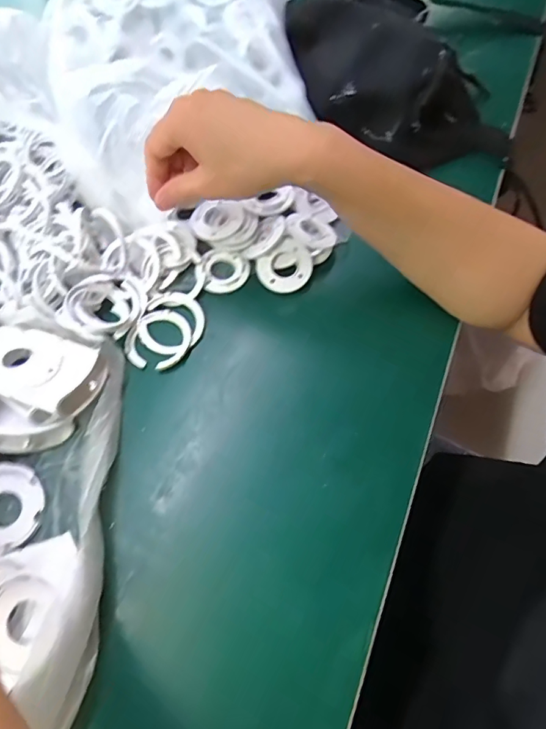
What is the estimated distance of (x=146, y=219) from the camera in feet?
1.32

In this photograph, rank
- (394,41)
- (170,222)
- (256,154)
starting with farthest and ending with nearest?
(394,41) > (170,222) > (256,154)

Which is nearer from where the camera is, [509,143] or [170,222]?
[170,222]

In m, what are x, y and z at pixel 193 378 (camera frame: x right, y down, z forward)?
(-0.060, 0.011, 0.351)

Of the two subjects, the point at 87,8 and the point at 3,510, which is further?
the point at 87,8

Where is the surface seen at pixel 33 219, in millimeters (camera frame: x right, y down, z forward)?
(-196, -118, 373)

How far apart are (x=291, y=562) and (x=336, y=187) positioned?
0.819ft

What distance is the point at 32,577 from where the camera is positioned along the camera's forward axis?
27.6 cm

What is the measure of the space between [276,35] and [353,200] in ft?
0.86

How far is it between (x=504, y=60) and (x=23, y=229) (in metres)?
0.59

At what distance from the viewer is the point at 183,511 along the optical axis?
1.039ft

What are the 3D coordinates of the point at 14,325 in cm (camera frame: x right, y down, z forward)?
(-19.8, -3.0, 35.0)

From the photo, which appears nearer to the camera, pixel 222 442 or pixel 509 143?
pixel 222 442

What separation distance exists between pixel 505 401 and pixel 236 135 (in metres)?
0.98

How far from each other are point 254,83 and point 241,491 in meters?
0.36

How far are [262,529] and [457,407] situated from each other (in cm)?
90.3

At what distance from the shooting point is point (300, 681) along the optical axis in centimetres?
29.0

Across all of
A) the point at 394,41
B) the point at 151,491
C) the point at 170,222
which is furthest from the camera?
the point at 394,41

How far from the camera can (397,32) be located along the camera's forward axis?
1.445 ft

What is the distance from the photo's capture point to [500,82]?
0.61 m

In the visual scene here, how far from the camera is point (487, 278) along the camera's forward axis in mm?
339

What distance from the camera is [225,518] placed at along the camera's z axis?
321mm

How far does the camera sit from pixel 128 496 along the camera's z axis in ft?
1.03
